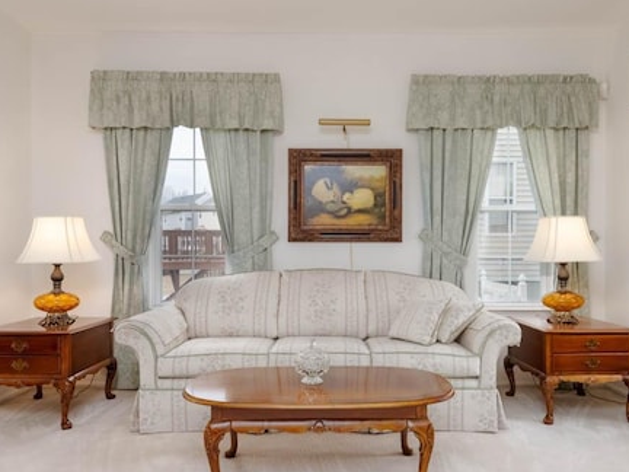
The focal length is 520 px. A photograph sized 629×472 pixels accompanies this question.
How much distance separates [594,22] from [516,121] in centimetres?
96

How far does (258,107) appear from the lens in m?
4.18

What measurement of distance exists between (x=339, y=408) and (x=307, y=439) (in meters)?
0.91

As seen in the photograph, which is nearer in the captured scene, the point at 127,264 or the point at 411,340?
the point at 411,340

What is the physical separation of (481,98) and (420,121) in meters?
0.52

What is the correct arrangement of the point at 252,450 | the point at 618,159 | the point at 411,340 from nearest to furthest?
the point at 252,450 → the point at 411,340 → the point at 618,159

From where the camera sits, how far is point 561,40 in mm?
4245

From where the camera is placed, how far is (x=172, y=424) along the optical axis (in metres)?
3.14

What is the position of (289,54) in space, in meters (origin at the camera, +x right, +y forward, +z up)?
(-0.20, 4.28, 1.47)

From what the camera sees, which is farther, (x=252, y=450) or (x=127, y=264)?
(x=127, y=264)

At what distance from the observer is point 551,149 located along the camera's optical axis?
4153mm

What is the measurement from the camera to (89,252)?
12.0ft

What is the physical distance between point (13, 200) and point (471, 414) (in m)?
3.63

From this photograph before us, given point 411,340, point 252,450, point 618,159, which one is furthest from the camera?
point 618,159

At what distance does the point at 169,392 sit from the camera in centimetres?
315

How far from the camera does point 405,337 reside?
3403mm

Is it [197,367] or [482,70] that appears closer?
[197,367]

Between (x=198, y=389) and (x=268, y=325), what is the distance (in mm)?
1365

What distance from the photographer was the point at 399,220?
4.20 meters

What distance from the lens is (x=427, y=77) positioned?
4185 millimetres

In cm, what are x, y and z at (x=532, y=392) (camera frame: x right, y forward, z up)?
(167, 396, -120)

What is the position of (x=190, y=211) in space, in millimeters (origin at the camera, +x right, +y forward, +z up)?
(-1028, 4349, 197)

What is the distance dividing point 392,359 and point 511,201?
1.89m
